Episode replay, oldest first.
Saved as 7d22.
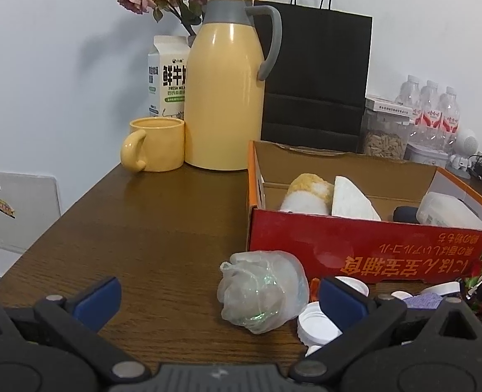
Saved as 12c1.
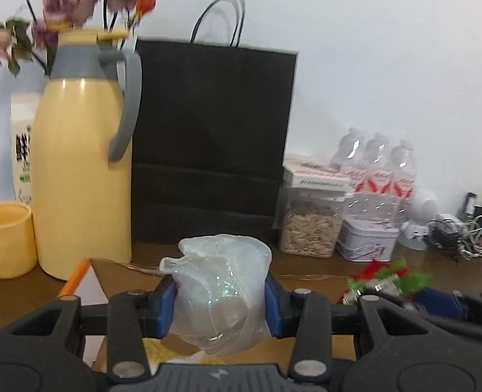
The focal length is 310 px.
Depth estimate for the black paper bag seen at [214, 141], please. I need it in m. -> About 0.469m.
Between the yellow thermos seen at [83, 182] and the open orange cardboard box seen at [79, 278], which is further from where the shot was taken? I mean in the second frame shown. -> The yellow thermos.
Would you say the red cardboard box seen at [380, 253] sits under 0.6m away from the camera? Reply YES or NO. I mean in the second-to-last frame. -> YES.
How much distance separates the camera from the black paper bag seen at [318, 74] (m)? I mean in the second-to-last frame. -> About 0.594m.
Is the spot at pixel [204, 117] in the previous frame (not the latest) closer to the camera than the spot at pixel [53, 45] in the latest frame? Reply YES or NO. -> NO.
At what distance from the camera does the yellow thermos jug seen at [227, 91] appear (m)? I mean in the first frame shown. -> About 0.474m.
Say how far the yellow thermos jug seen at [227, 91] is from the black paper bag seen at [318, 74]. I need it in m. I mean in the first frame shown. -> About 0.234m.
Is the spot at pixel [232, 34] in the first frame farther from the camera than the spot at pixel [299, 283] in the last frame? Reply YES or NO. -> YES.
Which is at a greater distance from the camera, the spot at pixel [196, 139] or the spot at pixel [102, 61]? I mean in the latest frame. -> The spot at pixel [196, 139].
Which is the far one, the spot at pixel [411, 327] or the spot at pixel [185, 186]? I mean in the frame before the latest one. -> The spot at pixel [185, 186].
